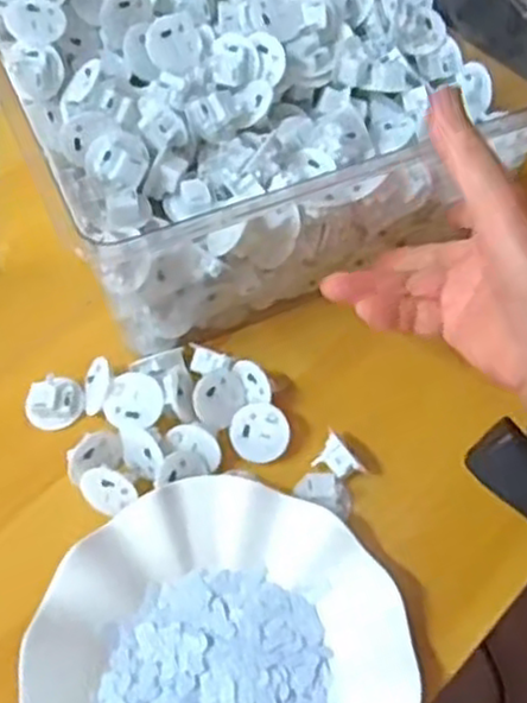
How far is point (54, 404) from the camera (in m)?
0.47
